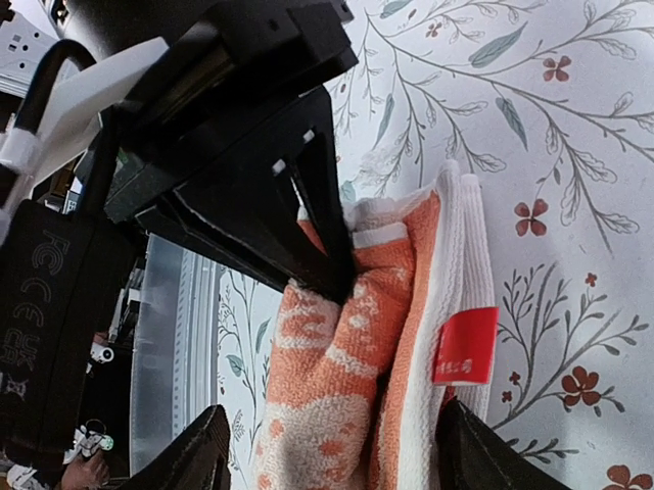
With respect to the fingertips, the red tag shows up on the right side of the frame.
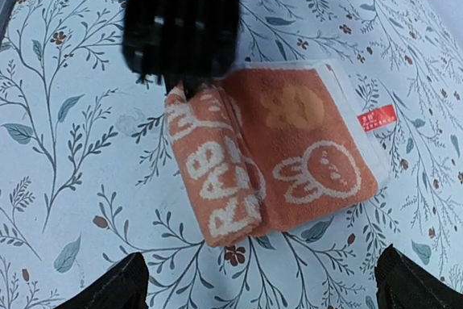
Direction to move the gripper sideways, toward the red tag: right.
